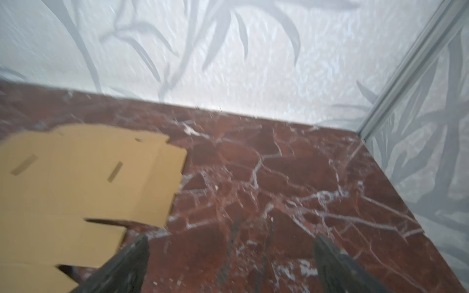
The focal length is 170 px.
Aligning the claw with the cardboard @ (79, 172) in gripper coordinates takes 10.2 inches left and 3.2 inches down.
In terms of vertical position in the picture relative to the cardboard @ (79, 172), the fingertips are further down.
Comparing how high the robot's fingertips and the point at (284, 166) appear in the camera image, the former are lower.
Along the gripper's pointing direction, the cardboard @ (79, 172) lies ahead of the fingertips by 7.2 inches.
